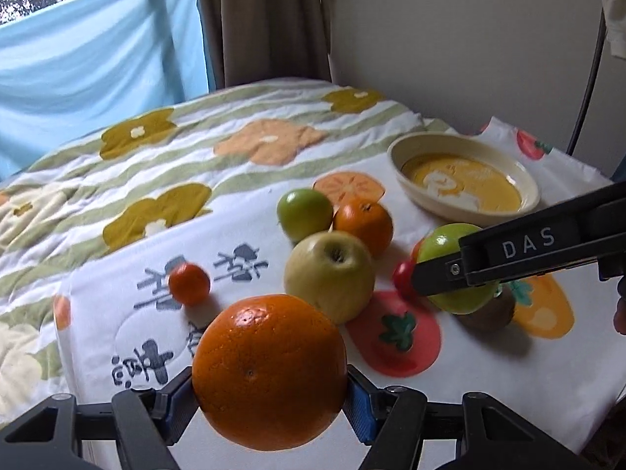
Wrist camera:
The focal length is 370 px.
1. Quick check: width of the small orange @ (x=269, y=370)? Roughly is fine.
5 cm
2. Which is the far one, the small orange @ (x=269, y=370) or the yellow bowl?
the yellow bowl
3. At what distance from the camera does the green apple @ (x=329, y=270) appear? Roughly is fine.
26 cm
